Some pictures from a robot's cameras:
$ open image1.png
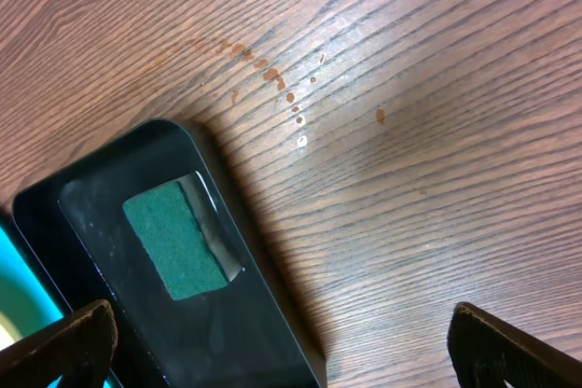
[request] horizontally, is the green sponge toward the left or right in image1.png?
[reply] left
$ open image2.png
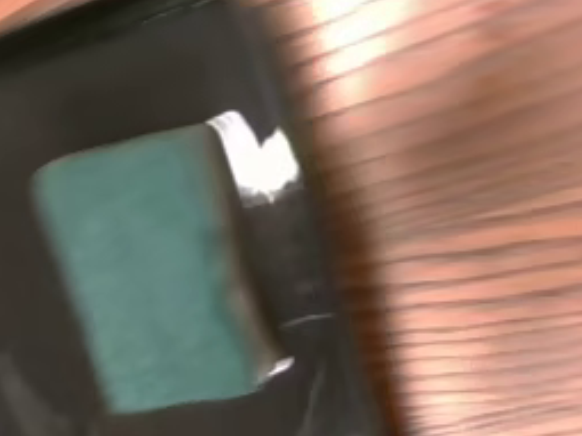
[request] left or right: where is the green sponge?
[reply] left
